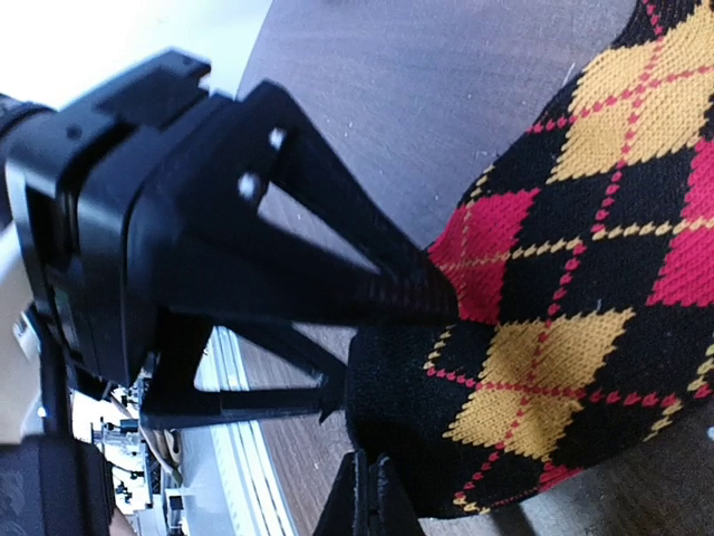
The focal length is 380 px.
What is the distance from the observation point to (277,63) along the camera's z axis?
0.323m

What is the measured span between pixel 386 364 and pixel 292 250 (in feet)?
0.191

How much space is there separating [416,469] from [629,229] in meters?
0.078

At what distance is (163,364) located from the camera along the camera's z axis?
0.113 meters

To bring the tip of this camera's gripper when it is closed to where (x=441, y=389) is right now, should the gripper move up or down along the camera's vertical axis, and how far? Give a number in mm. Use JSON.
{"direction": "up", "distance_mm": 22}

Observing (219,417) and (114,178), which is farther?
(219,417)

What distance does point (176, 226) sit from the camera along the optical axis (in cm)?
4.9

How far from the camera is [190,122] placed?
0.205 feet

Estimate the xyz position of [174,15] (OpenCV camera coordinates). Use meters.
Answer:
(-0.276, -0.367, 0.423)

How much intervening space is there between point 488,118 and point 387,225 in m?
0.049

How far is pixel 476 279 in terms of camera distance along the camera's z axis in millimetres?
94

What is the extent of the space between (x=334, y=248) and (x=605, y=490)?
14.7 centimetres

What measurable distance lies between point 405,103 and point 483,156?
0.174 feet

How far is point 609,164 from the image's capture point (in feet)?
0.222

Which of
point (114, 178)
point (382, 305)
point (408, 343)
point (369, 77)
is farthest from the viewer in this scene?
point (369, 77)

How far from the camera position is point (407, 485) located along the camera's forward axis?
0.296ft

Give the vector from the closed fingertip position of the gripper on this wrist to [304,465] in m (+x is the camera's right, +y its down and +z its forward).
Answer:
(-0.033, 0.051, 0.088)

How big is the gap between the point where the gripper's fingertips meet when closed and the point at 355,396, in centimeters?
2.6

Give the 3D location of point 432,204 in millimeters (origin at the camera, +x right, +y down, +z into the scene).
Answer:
(23, -20, 125)

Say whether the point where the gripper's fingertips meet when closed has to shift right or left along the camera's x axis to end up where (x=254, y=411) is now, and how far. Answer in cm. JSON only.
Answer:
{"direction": "left", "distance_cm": 3.8}

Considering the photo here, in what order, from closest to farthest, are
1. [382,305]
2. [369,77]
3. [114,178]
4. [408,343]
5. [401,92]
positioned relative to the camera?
1. [114,178]
2. [382,305]
3. [408,343]
4. [401,92]
5. [369,77]

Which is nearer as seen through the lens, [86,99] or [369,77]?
[86,99]

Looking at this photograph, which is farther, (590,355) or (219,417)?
(219,417)

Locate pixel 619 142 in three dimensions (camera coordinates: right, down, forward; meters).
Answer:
(0.055, -0.026, 0.065)

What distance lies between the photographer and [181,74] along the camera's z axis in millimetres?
76

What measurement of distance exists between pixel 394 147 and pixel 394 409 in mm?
99

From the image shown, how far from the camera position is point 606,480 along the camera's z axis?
0.207 feet
